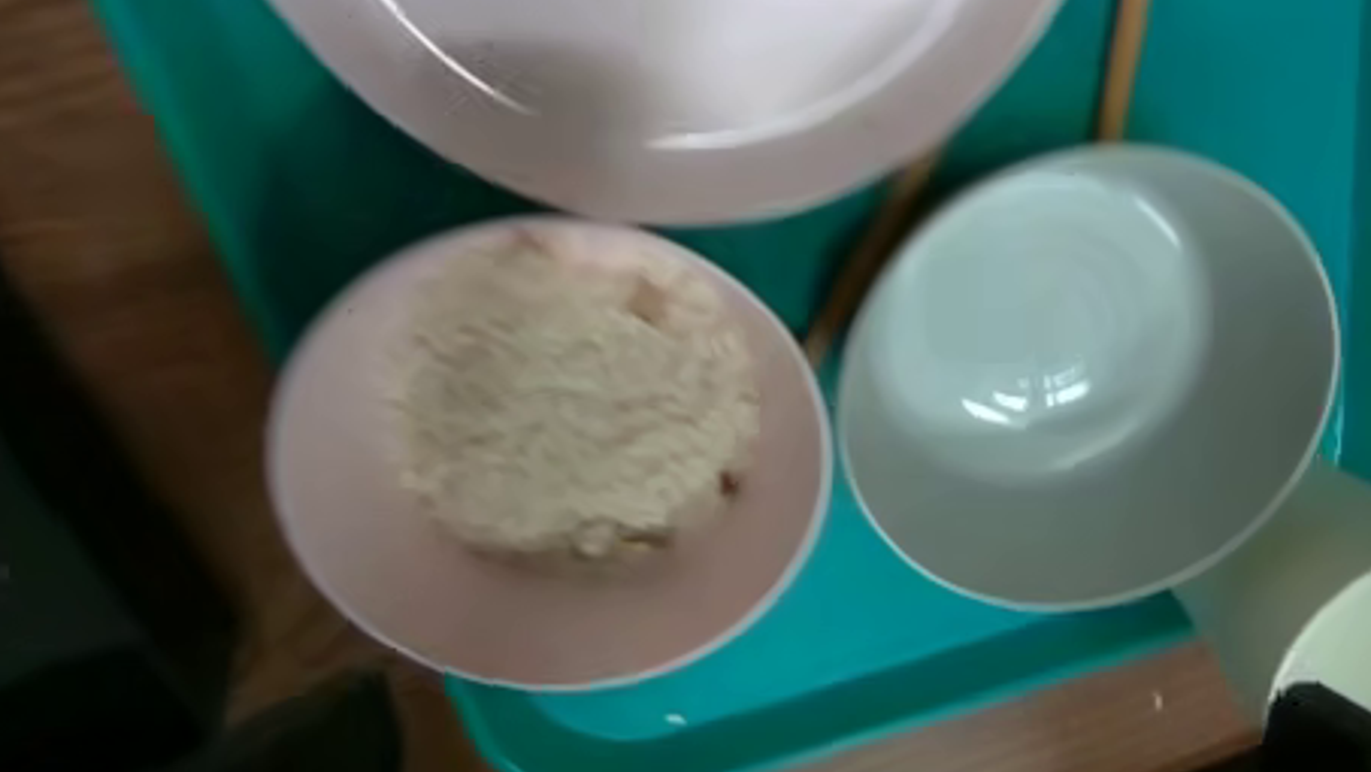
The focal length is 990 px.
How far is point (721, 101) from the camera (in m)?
0.233
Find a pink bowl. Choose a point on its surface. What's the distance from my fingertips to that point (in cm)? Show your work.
Where the fingertips would meet: at (825, 719), depth ≈ 9.5 cm
Pink bowl: at (500, 625), depth ≈ 25.1 cm
Forward = object depth - fingertip depth = 25.1 - 9.5 = 15.6 cm
Right of the fingertips ≈ -8.5 cm
Down from the fingertips ≈ 3.1 cm
Straight-line distance = √(forward² + right² + down²) = √(15.6² + (-8.5)² + 3.1²) = 18.0 cm
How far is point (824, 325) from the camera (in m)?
0.265
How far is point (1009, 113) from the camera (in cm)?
25.2
